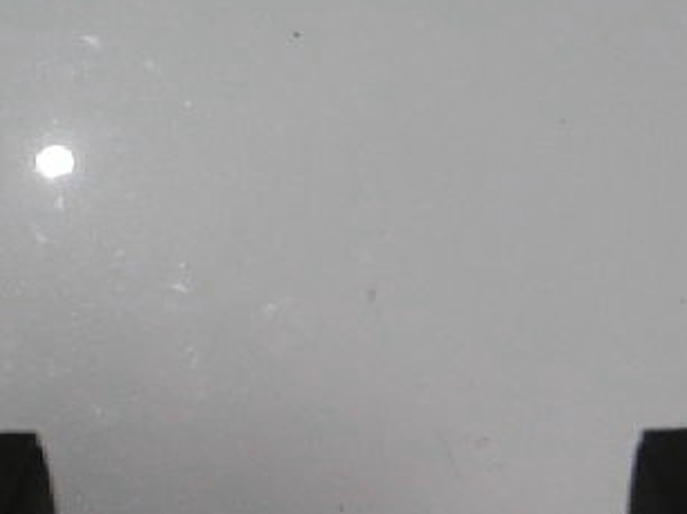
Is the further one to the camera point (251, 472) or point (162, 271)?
point (162, 271)

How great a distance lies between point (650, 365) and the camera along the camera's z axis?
381mm

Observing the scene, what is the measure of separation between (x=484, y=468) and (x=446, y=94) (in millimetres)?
146

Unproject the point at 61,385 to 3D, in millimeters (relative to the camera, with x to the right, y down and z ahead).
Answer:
(-93, 42, 361)

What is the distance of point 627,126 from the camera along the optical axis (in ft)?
1.393

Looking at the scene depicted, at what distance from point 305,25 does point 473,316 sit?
0.452 feet

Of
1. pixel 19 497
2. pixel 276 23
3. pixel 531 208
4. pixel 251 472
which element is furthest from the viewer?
pixel 276 23

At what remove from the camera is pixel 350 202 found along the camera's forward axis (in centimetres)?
40.0

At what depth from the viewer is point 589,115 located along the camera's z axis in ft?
1.397

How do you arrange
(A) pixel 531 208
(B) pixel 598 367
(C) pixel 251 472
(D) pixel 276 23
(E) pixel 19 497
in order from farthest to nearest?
(D) pixel 276 23
(A) pixel 531 208
(B) pixel 598 367
(C) pixel 251 472
(E) pixel 19 497

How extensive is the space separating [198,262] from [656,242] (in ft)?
0.542

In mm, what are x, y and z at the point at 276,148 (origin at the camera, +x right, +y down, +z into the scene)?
(-25, -40, 408)

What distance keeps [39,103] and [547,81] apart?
0.196 meters

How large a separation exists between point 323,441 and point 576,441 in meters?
0.083

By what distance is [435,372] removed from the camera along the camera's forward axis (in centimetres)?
37.3

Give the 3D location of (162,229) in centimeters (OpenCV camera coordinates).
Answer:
(-6.4, -1.0, 39.0)

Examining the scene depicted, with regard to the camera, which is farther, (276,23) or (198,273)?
(276,23)

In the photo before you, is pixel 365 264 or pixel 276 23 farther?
pixel 276 23

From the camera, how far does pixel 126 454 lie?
35.3 cm

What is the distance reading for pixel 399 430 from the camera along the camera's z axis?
36.3cm

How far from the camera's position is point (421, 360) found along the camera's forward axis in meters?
0.375

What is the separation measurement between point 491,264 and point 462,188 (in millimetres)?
32

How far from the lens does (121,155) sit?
1.320 feet
